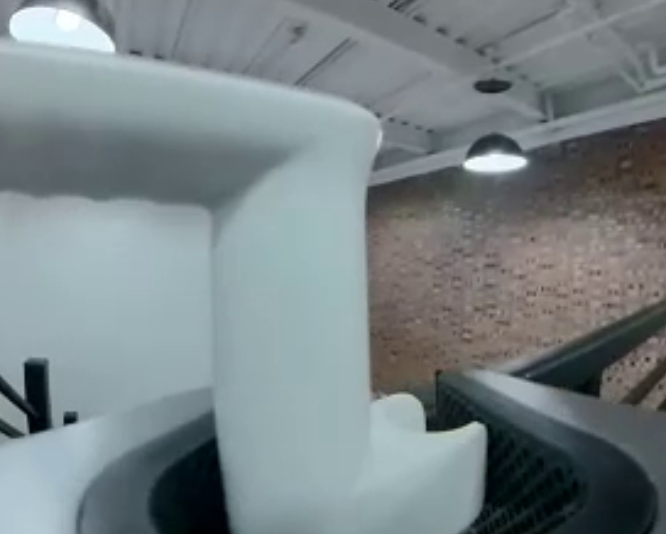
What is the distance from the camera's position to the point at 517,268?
4.074 m

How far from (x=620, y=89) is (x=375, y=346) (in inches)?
204.54

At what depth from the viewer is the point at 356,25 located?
7.366ft

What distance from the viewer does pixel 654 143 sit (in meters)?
2.653

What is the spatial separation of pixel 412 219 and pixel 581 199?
8.762 feet

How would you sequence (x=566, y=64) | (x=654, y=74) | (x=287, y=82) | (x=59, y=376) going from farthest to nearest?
(x=59, y=376) → (x=287, y=82) → (x=566, y=64) → (x=654, y=74)

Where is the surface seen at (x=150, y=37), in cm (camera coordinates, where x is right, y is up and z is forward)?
(-178.3, 208.9, 291.3)

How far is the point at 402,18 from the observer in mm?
2440

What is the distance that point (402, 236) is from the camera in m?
5.881

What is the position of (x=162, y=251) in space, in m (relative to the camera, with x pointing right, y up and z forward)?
(-2.435, 0.173, 5.133)

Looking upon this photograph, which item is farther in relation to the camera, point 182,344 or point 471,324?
point 182,344

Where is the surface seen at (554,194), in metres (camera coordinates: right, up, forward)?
(2.451, 0.732, 3.639)

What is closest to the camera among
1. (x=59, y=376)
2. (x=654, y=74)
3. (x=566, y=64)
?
(x=654, y=74)

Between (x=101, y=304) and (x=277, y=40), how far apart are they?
4.148 meters

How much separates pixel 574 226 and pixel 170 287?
5.251 meters

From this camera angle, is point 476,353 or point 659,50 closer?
point 659,50

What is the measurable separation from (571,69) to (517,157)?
58.10 inches

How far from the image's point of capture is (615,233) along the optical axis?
121.07 inches

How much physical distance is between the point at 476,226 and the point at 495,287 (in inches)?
33.08

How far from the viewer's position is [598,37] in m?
2.014

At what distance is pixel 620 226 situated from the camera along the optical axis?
3.021 m

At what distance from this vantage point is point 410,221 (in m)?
5.723

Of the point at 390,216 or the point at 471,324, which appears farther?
the point at 390,216
